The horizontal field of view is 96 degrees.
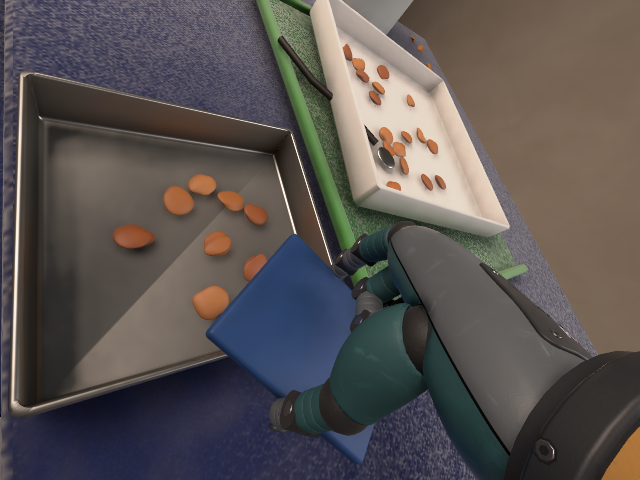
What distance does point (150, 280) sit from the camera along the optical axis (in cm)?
24.7

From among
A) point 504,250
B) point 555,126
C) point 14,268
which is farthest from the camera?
point 555,126

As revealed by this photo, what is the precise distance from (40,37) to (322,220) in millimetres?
345

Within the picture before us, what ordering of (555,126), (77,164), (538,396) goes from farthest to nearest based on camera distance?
1. (555,126)
2. (77,164)
3. (538,396)

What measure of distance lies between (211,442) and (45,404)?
120 mm

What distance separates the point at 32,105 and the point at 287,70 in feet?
1.060

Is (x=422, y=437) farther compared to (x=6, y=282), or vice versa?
(x=422, y=437)

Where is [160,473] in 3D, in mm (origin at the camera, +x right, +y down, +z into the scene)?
(-113, 165, 205)

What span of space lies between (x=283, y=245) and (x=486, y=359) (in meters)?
0.145

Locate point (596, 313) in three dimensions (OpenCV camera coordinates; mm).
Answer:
(1448, 385, 1516)

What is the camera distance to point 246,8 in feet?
1.655

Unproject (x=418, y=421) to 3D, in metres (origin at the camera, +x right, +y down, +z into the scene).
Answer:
(0.119, 0.219, 0.349)

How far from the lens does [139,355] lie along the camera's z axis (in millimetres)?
222

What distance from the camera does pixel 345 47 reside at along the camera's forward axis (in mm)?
549

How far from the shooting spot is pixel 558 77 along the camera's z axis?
157.5 centimetres

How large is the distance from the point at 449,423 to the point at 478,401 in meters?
0.012

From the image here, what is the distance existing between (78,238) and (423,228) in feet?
0.850

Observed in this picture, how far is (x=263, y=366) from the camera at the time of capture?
15.6cm

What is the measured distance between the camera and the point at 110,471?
0.192 metres

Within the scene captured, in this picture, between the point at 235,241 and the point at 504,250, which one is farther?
the point at 504,250

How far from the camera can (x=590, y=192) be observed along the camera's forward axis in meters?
1.504

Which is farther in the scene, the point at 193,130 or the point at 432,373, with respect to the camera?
the point at 193,130

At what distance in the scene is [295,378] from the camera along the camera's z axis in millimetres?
164
